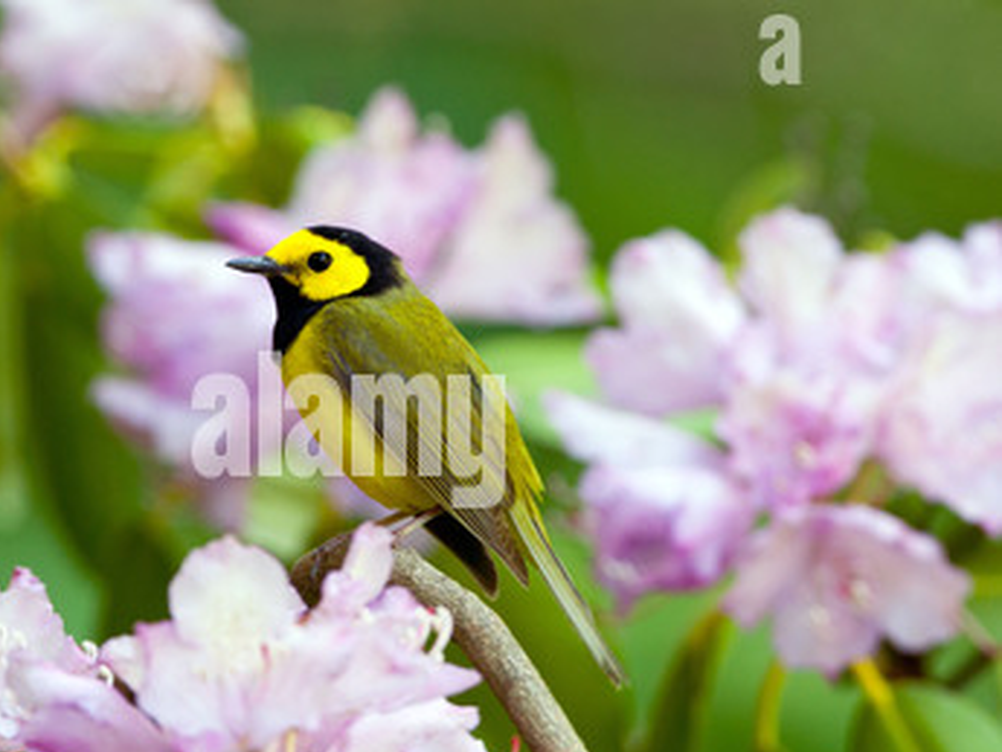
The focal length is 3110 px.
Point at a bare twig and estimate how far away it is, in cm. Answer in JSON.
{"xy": [512, 698], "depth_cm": 59.0}
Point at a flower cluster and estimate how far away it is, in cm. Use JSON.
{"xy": [251, 730], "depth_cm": 58.1}
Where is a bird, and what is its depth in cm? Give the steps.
Pixel: (413, 410)
Edges: (280, 242), (622, 683)
Span in the image = sqrt((622 - 280)^2 + (683 - 242)^2) = 558 px
Real span: about 13.9 cm
Depth = focal length * real span / span in the image = 3110 * 13.9 / 558 = 77.5 cm
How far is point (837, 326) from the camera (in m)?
0.93
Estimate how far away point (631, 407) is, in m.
0.95
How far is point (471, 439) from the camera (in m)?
0.75
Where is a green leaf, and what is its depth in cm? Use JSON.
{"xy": [678, 738], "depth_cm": 90.0}
